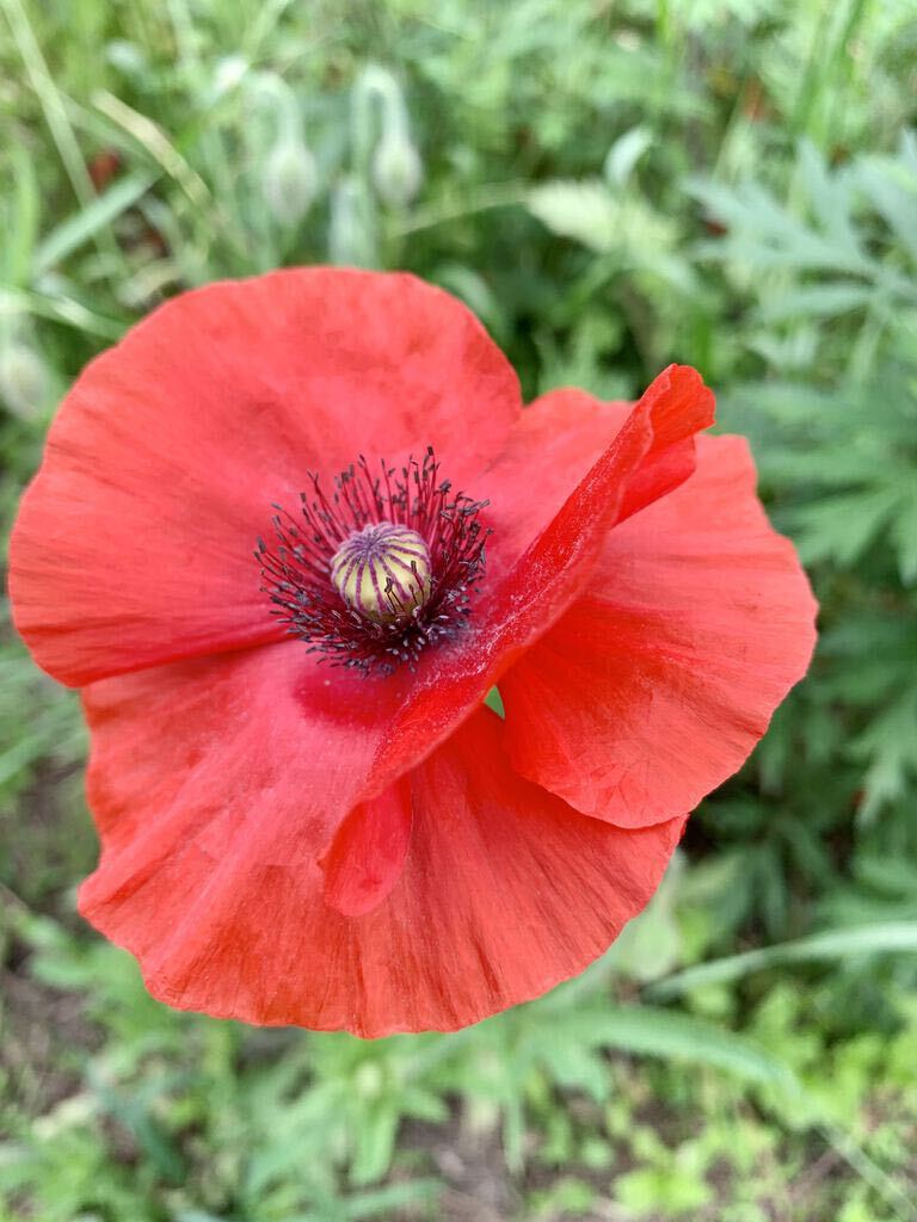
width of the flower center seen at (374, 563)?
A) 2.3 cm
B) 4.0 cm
A
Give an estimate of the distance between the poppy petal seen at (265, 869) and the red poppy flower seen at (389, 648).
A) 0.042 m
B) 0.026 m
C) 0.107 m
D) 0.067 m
B
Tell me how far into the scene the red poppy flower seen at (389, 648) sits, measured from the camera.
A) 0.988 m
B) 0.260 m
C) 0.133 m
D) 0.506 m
C
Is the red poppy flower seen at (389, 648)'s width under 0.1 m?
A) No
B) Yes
B
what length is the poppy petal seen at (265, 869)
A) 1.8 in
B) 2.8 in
A
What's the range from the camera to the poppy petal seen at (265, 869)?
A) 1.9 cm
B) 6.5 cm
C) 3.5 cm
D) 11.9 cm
D
